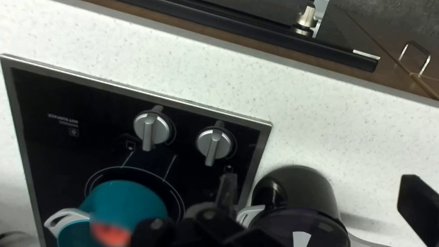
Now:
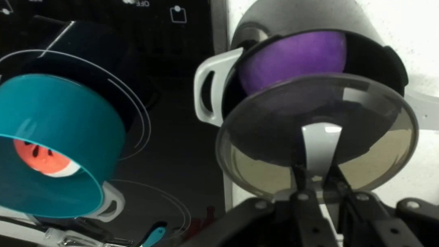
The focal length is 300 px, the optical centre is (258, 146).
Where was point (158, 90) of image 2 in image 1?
[198, 201]
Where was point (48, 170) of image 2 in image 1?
[111, 242]
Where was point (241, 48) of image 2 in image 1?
[264, 205]
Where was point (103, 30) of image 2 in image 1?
[181, 167]
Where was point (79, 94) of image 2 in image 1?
[152, 198]
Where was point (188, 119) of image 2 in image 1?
hidden
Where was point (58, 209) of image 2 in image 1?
out of view
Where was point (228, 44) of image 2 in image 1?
[250, 187]
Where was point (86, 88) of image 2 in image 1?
[156, 194]
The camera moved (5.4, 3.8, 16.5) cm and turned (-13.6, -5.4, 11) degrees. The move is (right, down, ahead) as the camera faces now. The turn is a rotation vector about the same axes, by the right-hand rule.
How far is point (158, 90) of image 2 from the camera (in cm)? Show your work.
Same point in image 1: (198, 201)
Lens distortion: small
Corrected for the turn = (198, 201) rotated by (13.6, 5.4, -11) degrees = (232, 137)
Disparity in x = 232 - 158 = 74 px
Pixels from centre = 232 - 258 = -26 px
Depth = (focal length * move right - pixels from centre * move ahead) / disparity = (300 * 5.4 - (-26) * 16.5) / 74 = (1620 - (-429)) / 74 = 2049 / 74 = 27.7 cm
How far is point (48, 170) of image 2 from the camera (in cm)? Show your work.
Same point in image 1: (111, 242)
Lens distortion: small
Corrected for the turn = (111, 242) rotated by (13.6, 5.4, -11) degrees = (164, 187)
Disparity in x = 164 - 48 = 116 px
Pixels from centre = 164 - 258 = -94 px
Depth = (focal length * move right - pixels from centre * move ahead) / disparity = (300 * 5.4 - (-94) * 16.5) / 116 = (1620 - (-1551)) / 116 = 3171 / 116 = 27.3 cm
